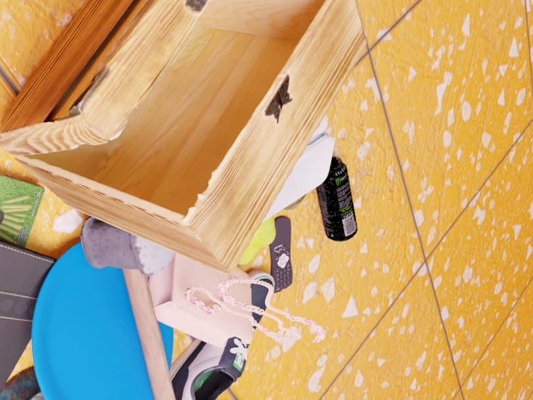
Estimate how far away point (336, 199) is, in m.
0.921
